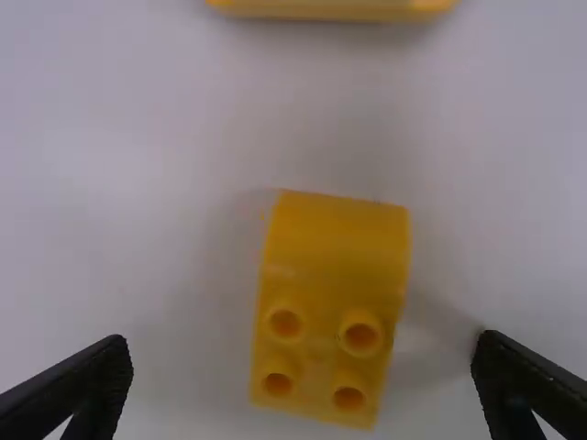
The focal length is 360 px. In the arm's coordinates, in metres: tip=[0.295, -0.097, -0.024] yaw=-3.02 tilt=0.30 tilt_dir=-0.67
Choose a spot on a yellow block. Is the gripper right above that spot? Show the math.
Yellow block: at (332, 307)
Spot straight below the gripper: (303, 353)
Offset right in the image ~ 0.010 m
Offset up in the image ~ 0.021 m
Image right, in the arm's axes = (cos(yaw), sin(yaw)) = (cos(-3.02), sin(-3.02)) = (-0.993, -0.121)
Image up, in the arm's axes = (-sin(yaw), cos(yaw)) = (0.121, -0.993)
Move = offset right * image right + offset up * image up = 0.010 * (-0.993, -0.121) + 0.021 * (0.121, -0.993) = (-0.007, -0.022) m
Goal = tip + move = (0.295, -0.097) + (-0.007, -0.022) = (0.288, -0.119) m
Length of the move = sqrt((-0.007)**2 + (-0.022)**2) = 0.023 m
Lined up (within 0.02 m)? 0.023 >= 0.02, so no
